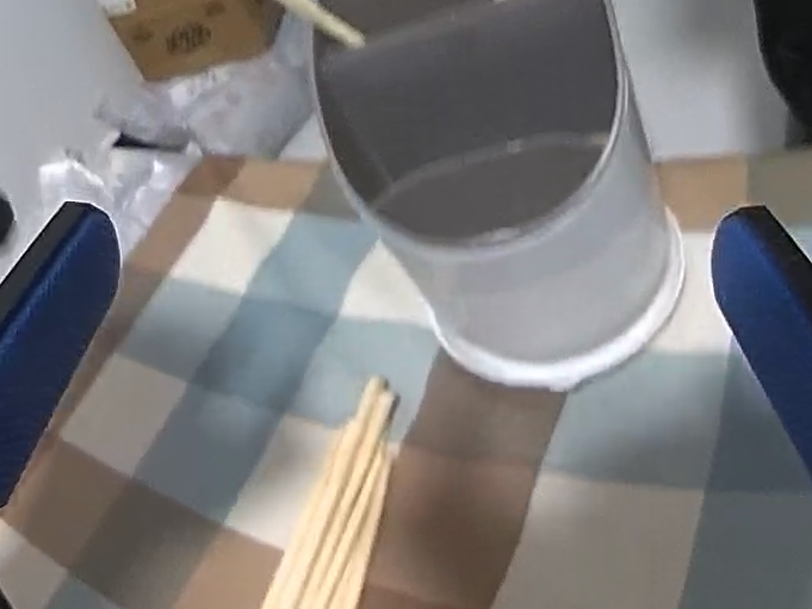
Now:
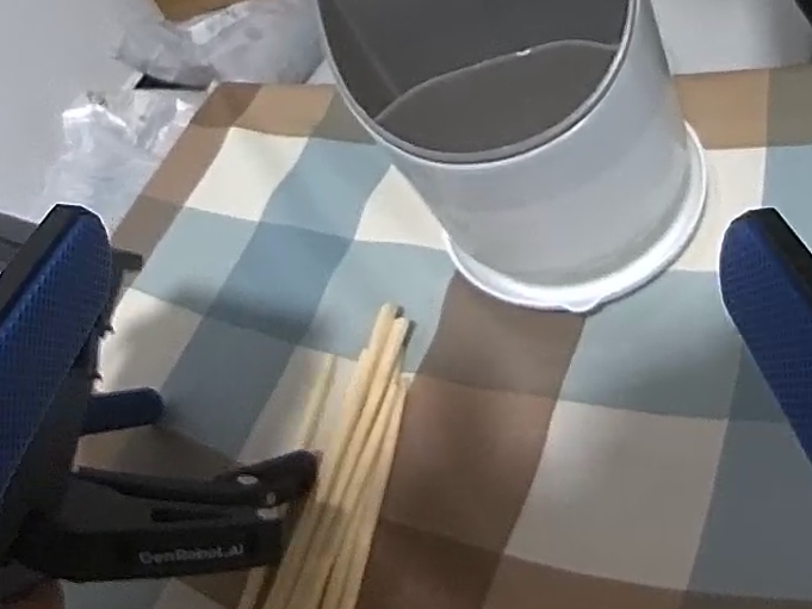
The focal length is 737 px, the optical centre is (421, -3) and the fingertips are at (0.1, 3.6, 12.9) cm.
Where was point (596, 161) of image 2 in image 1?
[582, 247]
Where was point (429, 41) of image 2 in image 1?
[423, 131]
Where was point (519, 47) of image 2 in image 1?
[509, 137]
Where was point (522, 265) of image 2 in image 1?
[507, 343]
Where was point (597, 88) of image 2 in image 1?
[586, 181]
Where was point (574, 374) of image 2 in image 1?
[555, 447]
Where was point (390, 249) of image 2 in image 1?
[375, 325]
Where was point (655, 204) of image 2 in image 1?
[636, 286]
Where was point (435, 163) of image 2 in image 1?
[428, 249]
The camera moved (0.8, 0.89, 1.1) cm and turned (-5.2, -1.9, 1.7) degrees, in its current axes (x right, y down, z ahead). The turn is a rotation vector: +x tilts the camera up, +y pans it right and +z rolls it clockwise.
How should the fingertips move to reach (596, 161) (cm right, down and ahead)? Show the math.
Match in image 1: (582, 247)
Lens distortion: too large to triangulate
Estimated depth ≈ 22.3 cm
Right of the camera ≈ 5.5 cm
Down from the camera ≈ 5.1 cm
From the fingertips = (right, down, depth) − fingertips = (5.5, 5.1, 22.3) − (0.1, 3.6, 12.9) = (5.4, 1.5, 9.4) cm
Between the fingers? no
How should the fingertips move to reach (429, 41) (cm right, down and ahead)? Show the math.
Match in image 1: (423, 131)
Lens distortion: small
With the camera's turn undone = (423, 131) rotated by (5.2, 1.9, -1.7) degrees = (450, 62)
Shift in x = 450 − 429 = 21 px
Pixels from centre = 450 − 421 = 29 px
Depth = (focal length × move right − pixels from centre × move ahead) / shift = (737 × 0.8 − 29 × 1.1) / 21 = (589.6 − 31.9) / 21 = 557.7 / 21 = 26.6 cm
Right of the camera = (x − centre x) × depth / focal length = (429 − 421) × 26.6 / 737 = 0.3 cm
Down from the camera = (y − centre y) × depth / focal length = (41 − (-3)) × 26.6 / 737 = 1.6 cm
From the fingertips = (right, down, depth) − fingertips = (0.3, 1.6, 26.6) − (0.1, 3.6, 12.9) = (0.2, -2.0, 13.7) cm
Between the fingers? no
